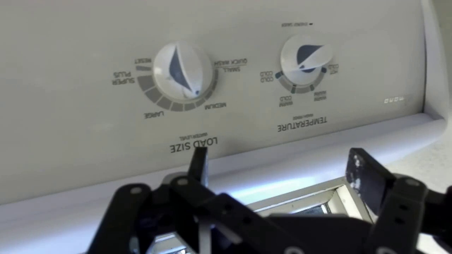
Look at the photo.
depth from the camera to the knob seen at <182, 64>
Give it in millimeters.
165 mm

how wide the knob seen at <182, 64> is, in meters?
0.040 m

